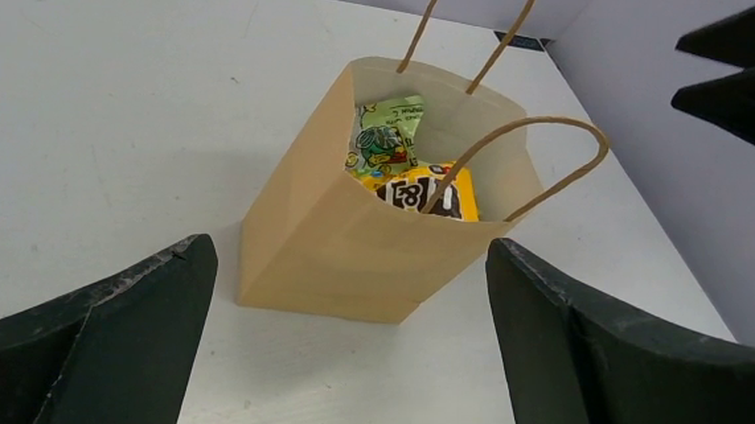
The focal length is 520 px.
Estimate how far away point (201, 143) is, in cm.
49.0
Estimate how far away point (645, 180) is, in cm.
83.3
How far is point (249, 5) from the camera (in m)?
0.64
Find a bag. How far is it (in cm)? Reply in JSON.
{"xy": [328, 250], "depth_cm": 33.2}
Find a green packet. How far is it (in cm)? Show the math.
Pixel: (381, 148)
Endpoints: (380, 173), (388, 99)
Span in pixels = sqrt((388 - 380)^2 + (173 - 99)^2) = 74 px
True span: about 5.1 cm
Distance from the camera = focal length * true span / span in pixels = 520 * 5.1 / 74 = 35.8 cm
